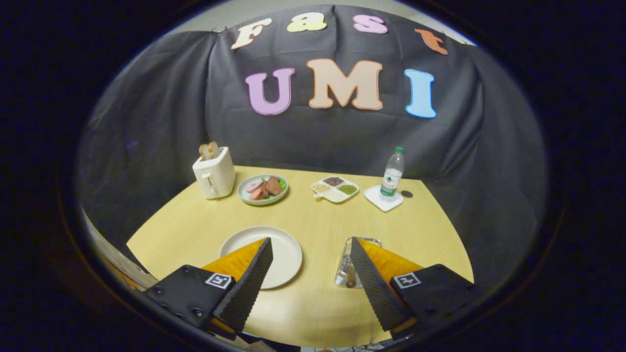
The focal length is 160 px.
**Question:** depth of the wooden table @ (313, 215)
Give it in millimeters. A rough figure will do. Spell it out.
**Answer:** five hundred twenty-one millimetres

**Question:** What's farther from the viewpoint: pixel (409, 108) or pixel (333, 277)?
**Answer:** pixel (409, 108)

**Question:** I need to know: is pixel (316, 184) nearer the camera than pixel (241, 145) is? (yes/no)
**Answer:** yes

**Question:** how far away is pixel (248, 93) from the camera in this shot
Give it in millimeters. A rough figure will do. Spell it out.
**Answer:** seven hundred three millimetres

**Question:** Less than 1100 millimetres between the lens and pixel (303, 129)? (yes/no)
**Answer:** yes

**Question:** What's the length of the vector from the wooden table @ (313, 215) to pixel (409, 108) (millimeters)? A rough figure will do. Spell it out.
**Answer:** six hundred eighty-six millimetres

